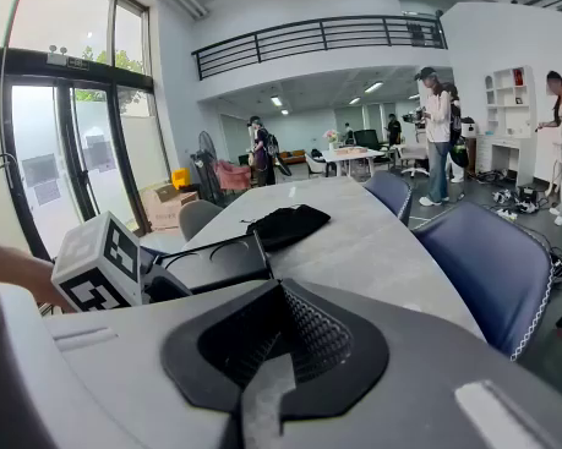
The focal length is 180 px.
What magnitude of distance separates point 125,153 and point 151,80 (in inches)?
63.59

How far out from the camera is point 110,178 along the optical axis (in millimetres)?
2050

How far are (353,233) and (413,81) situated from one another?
17.576 feet

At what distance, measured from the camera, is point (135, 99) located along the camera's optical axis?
7.444 ft

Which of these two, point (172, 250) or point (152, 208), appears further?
point (152, 208)

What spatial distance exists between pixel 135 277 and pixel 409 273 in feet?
1.369

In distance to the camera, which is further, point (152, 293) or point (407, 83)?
point (407, 83)

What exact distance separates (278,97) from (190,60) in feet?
7.869

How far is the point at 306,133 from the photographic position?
16.770 feet

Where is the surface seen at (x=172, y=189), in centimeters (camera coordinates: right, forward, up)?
(-180.1, 276.2, 53.6)

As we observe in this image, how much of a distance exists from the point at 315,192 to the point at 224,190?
308.2 centimetres

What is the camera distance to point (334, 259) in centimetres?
40.5

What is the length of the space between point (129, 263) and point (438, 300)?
1.377ft

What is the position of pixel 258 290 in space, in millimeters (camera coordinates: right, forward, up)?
(-11, 95, -34)

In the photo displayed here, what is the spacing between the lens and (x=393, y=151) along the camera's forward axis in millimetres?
3052

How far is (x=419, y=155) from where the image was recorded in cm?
278.1

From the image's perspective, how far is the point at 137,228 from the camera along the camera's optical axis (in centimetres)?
254.1

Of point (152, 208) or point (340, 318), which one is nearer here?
point (340, 318)

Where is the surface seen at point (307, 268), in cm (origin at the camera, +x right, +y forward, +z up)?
(5.7, 39.9, -9.5)

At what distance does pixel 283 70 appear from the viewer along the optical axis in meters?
2.928

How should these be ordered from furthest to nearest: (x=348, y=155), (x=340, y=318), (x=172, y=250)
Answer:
(x=172, y=250) > (x=348, y=155) > (x=340, y=318)

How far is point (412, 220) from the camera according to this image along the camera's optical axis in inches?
68.07

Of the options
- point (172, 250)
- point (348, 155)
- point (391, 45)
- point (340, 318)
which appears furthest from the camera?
point (391, 45)
